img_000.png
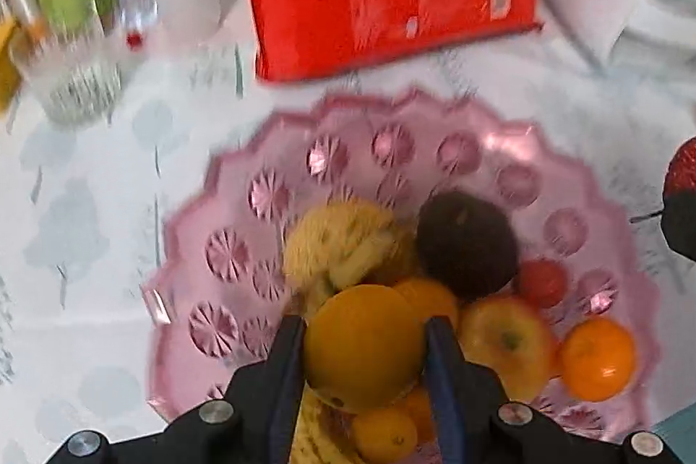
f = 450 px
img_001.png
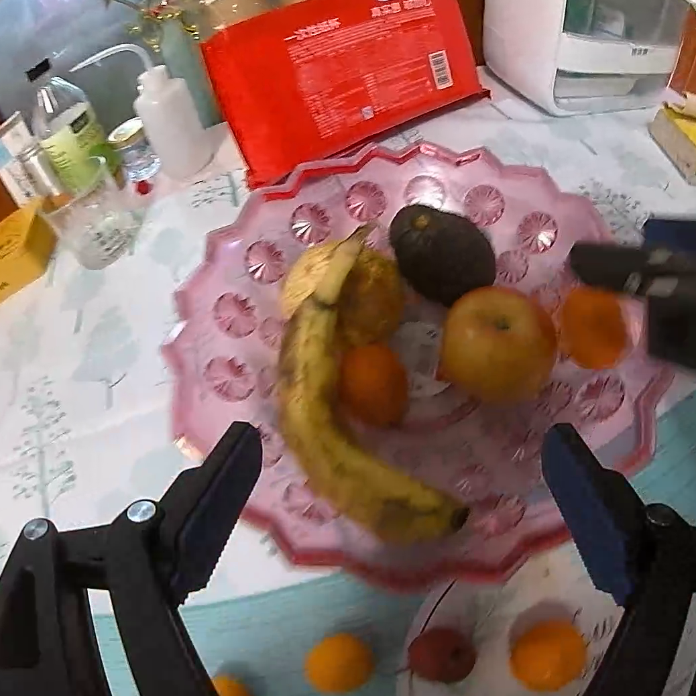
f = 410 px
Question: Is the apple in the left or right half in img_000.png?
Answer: right

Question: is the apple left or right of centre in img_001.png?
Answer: right

